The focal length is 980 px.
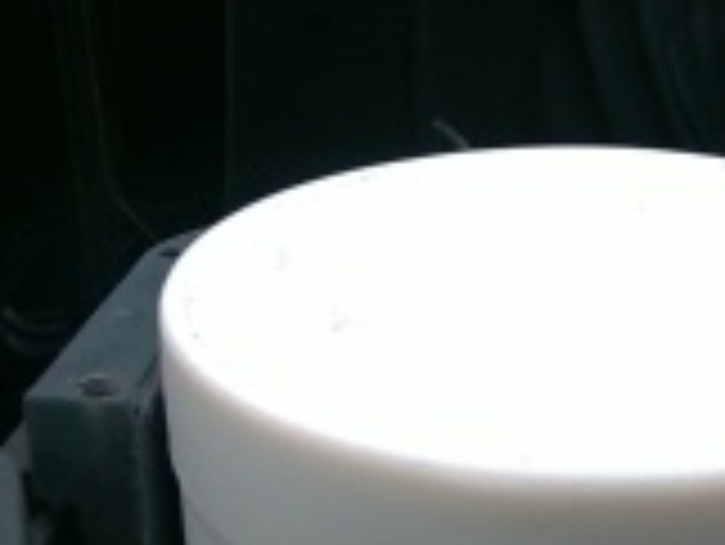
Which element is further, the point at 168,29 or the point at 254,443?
the point at 168,29

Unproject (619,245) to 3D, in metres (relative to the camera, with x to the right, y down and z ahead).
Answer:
(0.021, -0.002, 0.079)

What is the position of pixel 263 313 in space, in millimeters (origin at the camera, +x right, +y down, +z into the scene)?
(-7, 3, 72)

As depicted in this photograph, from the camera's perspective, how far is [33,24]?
4.568 feet

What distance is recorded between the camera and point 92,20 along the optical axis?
1423 mm

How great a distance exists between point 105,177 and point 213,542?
150.8 cm

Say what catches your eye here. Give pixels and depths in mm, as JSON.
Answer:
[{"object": "white lid", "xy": [583, 344], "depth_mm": 65}]

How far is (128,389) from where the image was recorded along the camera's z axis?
0.077 meters

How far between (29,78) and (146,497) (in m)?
1.458

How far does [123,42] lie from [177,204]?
29.9 centimetres

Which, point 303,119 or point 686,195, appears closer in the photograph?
point 686,195

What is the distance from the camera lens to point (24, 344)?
1.597m

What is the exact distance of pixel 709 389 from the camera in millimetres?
59

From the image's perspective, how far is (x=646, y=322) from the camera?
67 millimetres

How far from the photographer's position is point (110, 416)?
75 millimetres

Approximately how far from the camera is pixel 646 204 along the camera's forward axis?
0.281ft
